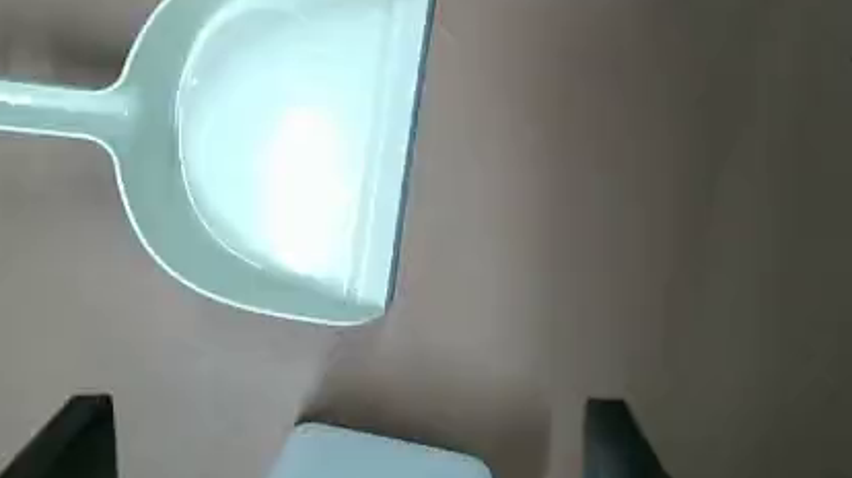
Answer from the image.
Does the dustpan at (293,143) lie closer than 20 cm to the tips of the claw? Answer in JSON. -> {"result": false}
